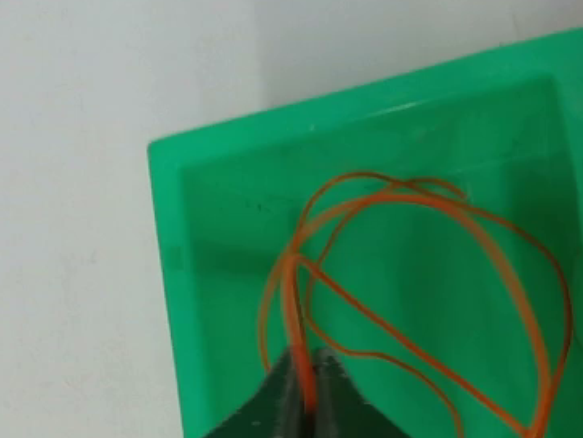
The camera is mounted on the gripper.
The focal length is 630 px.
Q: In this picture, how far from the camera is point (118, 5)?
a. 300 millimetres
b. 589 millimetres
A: a. 300 millimetres
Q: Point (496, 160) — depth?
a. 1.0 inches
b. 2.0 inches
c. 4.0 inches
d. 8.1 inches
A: d. 8.1 inches
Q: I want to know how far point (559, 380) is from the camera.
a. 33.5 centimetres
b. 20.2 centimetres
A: b. 20.2 centimetres
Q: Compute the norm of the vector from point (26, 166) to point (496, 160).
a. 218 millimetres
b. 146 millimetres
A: a. 218 millimetres
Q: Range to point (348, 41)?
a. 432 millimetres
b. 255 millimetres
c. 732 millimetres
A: b. 255 millimetres
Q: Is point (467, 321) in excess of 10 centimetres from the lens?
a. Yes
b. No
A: a. Yes
